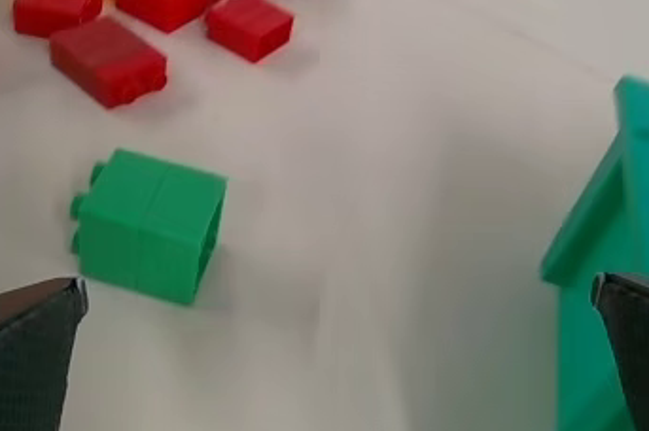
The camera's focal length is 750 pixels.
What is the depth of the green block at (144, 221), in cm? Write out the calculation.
Physical size ≈ 4.2 cm
Edge pixels: (126, 286), (162, 161)
Size in the image = √((162 - 126)² + (286 - 161)²) = 130 px
Distance = focal length · physical size / size in the image = 750 · 4.2 / 130 = 24.2 cm
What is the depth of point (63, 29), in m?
0.321
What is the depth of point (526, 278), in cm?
28.1
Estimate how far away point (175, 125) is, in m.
0.302
